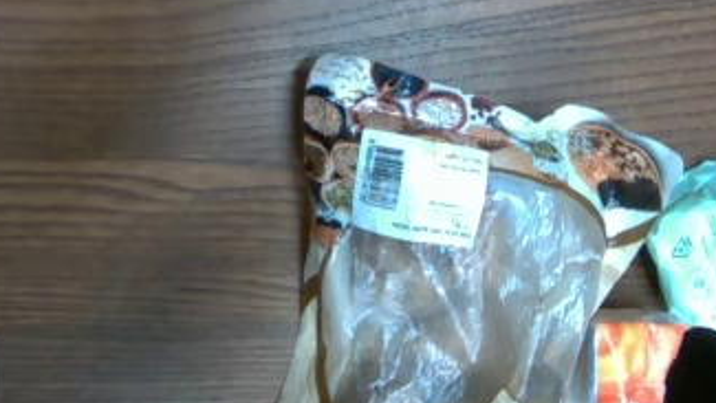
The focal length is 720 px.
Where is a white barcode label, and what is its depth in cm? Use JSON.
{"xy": [421, 179], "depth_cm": 27.0}
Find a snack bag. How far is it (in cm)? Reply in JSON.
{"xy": [476, 201], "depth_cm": 27.0}
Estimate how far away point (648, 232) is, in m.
0.29
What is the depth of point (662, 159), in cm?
27.3
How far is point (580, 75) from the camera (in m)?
0.32
